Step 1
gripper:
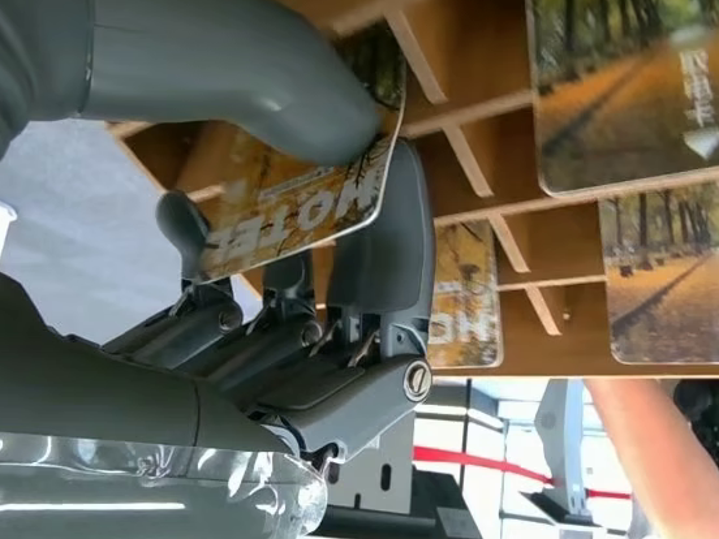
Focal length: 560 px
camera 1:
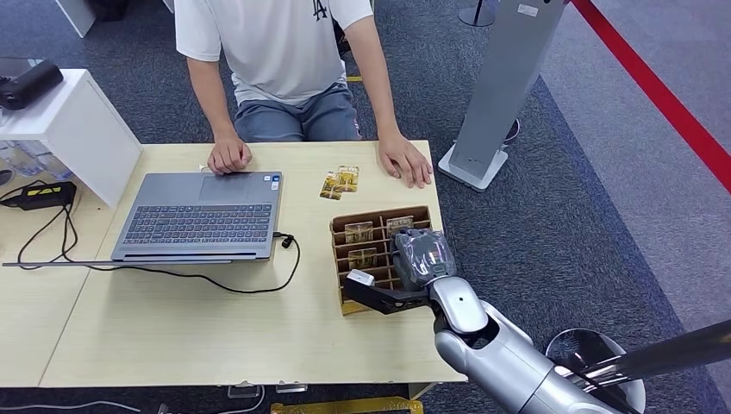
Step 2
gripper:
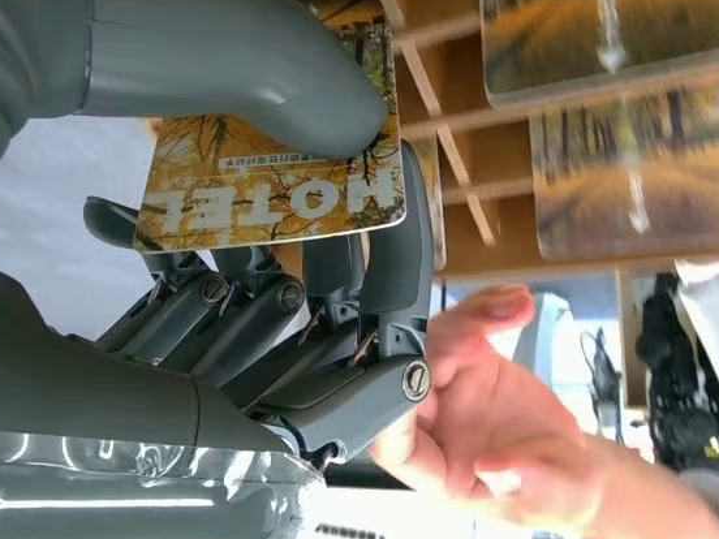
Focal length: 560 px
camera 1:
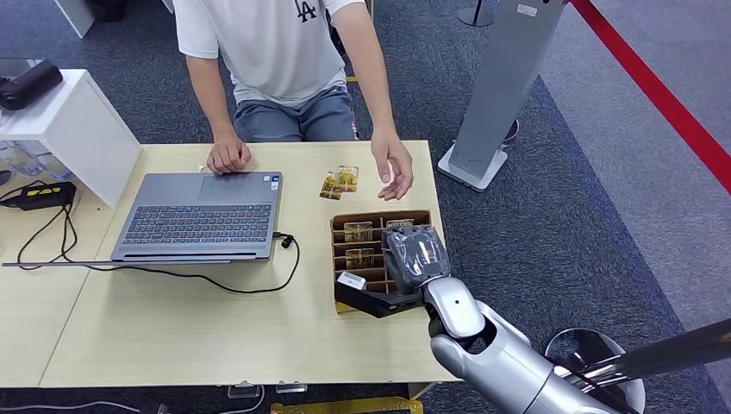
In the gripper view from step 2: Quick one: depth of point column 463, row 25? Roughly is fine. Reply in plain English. The depth is 10 cm.
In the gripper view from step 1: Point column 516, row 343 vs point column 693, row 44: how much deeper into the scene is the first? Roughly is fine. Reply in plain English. Approximately 5 cm.
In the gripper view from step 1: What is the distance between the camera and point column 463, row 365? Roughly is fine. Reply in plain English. It's roughly 11 cm from the lens.
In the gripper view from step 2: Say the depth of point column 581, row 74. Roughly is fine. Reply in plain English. About 8 cm.
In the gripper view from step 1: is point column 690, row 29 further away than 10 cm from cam No
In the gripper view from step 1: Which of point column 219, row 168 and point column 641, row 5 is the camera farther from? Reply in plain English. That would be point column 219, row 168.
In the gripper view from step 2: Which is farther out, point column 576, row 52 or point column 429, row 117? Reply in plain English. That would be point column 429, row 117.
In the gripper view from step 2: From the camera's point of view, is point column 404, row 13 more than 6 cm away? Yes
